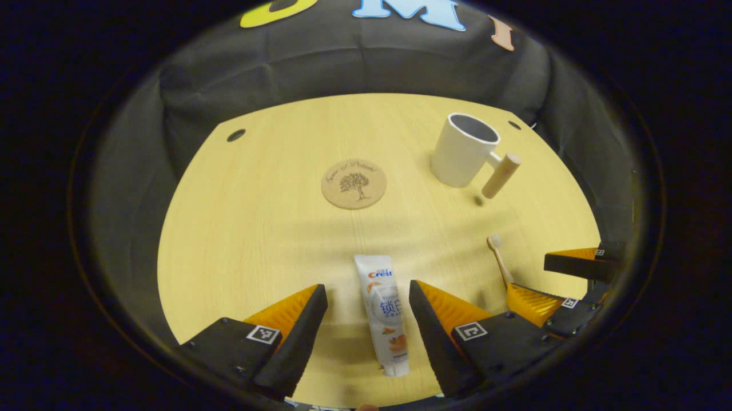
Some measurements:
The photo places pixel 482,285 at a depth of 0.18 m.
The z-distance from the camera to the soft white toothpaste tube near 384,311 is 0.15 m.
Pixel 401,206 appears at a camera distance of 0.24 m.
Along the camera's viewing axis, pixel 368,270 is 0.17 m out.
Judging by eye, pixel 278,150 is 0.31 m from the camera.
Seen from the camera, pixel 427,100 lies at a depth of 0.47 m.
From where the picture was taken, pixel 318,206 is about 0.24 m away.
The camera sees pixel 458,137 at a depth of 0.19 m.
